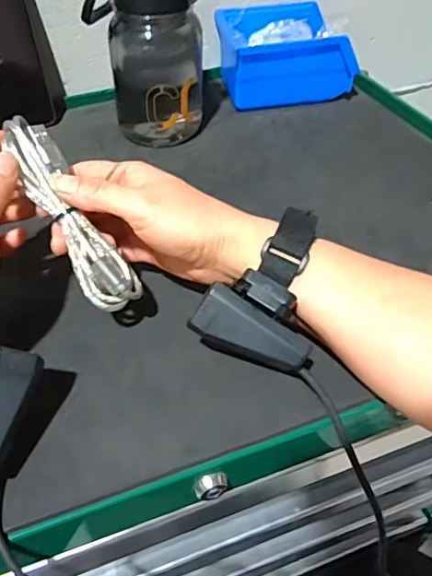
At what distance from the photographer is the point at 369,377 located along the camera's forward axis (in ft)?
1.017

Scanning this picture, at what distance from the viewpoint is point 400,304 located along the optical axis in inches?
11.84

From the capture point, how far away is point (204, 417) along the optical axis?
31.5cm

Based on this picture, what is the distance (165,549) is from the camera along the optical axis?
40.4 cm

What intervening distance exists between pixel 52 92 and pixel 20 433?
40.2 cm

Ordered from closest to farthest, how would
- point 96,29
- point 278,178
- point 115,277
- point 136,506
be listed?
point 136,506
point 115,277
point 278,178
point 96,29

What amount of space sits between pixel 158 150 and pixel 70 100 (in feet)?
0.442

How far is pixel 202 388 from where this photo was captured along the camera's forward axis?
0.326 metres

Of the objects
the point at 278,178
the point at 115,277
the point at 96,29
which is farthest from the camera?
the point at 96,29

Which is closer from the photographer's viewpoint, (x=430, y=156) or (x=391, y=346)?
(x=391, y=346)

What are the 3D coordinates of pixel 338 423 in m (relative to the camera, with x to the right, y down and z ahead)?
(0.074, 0.082, 0.315)

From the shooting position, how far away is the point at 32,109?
1.811 ft

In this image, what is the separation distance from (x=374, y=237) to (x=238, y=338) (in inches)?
7.69

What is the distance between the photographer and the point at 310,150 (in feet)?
1.768

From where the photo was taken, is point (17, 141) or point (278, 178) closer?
point (17, 141)

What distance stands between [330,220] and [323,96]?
21.1 centimetres

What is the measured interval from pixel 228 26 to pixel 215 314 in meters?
0.425

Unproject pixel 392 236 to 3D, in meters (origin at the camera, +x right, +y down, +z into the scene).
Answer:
(0.144, -0.041, 0.441)

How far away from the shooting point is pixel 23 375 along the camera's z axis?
0.900ft

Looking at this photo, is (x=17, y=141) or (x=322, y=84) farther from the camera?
(x=322, y=84)

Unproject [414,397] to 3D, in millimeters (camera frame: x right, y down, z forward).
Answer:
(112, 62, 298)

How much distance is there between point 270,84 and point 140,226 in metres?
0.334

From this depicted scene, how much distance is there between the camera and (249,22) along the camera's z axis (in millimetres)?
605
